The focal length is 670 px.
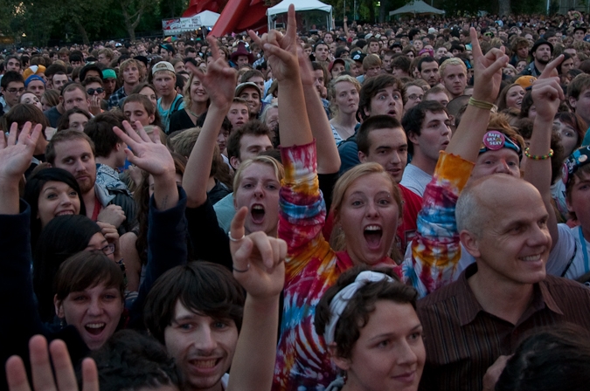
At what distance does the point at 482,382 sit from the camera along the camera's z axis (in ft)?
7.84

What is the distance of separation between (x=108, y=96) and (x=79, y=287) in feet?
27.5

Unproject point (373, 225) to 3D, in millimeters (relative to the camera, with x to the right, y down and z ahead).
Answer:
(353, 136, 2982)

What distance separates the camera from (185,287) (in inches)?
99.5

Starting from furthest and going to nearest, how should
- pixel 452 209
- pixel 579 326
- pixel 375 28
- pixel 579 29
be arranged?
1. pixel 375 28
2. pixel 579 29
3. pixel 452 209
4. pixel 579 326

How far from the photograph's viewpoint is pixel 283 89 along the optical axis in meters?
2.95

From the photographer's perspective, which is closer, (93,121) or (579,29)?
(93,121)

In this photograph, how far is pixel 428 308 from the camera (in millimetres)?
2541

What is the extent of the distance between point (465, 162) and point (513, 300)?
2.15ft

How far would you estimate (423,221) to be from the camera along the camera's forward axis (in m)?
2.88

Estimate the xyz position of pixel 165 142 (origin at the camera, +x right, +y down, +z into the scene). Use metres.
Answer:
(-1.11, -0.45, 5.80)

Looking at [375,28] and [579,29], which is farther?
[375,28]

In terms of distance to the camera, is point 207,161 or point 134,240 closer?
point 207,161

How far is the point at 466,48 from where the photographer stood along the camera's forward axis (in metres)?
13.1

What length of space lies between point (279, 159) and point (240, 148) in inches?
32.8

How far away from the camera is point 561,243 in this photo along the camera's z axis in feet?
10.8

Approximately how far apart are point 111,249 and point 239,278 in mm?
1867

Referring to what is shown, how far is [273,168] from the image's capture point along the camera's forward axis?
3.61 meters

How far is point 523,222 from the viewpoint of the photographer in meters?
2.47

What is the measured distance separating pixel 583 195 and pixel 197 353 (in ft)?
6.88

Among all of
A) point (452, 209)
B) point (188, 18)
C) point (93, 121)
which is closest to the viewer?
point (452, 209)

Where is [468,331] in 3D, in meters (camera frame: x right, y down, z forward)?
(0.65, 0.51, 2.46)

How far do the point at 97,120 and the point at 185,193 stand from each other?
2714 millimetres
